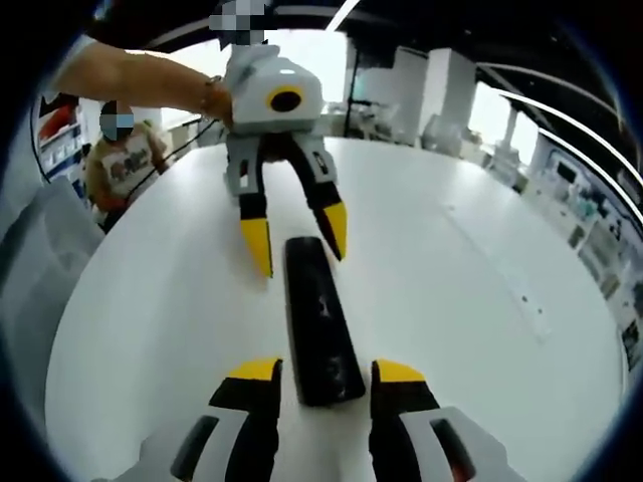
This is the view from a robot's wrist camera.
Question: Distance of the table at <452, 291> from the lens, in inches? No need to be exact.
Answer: roughly 7 inches

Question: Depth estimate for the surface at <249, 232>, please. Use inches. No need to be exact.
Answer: roughly 6 inches

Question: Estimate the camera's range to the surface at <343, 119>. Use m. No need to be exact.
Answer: roughly 1.69 meters

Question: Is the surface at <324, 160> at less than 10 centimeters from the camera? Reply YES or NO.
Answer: NO

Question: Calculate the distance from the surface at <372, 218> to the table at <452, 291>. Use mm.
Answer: roughly 137 millimeters

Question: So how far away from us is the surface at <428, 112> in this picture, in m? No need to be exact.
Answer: roughly 2.33 meters

